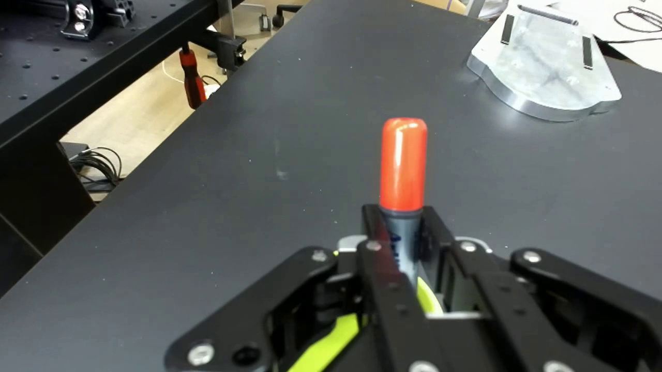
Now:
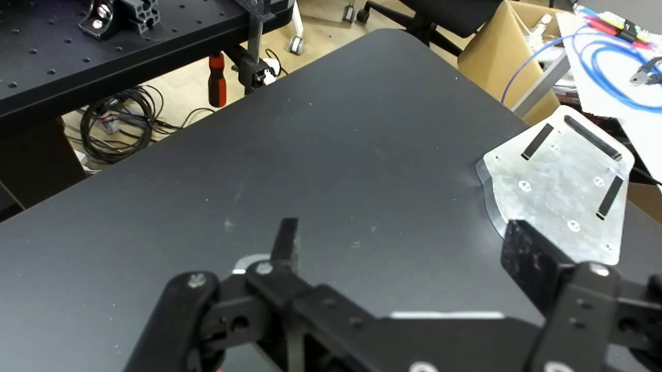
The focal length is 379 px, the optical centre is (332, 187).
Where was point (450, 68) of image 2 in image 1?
[403, 0]
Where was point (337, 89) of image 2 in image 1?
[316, 41]
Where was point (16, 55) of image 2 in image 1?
[12, 72]
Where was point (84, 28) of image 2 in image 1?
[67, 34]
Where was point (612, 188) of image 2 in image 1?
[585, 46]
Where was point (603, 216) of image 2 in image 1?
[590, 67]
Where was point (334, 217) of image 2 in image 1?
[372, 139]
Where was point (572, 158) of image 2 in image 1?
[542, 33]
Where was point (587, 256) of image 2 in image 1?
[596, 99]
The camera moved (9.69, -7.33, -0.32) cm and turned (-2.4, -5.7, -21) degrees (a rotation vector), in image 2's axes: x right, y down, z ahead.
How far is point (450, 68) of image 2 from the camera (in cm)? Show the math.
Match in image 1: (403, 0)
Lens distortion: small
With the camera's turn undone = (403, 0) rotated by (2.4, 5.7, 21) degrees = (513, 21)
Disparity in x = 513 - 450 = 63 px
Pixels from centre = 513 - 332 = 181 px
Depth = (focal length × move right - pixels from centre × move ahead) / disparity = (379 × 9.69 - 181 × (-0.32)) / 63 = (3672.51 - (-57.92)) / 63 = 3730.43 / 63 = 59.2 cm
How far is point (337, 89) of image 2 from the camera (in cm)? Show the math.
Match in image 1: (316, 41)
Lens distortion: small
With the camera's turn undone = (316, 41) rotated by (2.4, 5.7, 21) degrees = (411, 33)
Disparity in x = 411 - 337 = 74 px
Pixels from centre = 411 - 332 = 79 px
Depth = (focal length × move right - pixels from centre × move ahead) / disparity = (379 × 9.69 - 79 × (-0.32)) / 74 = (3672.51 - (-25.28)) / 74 = 3697.79 / 74 = 50.0 cm
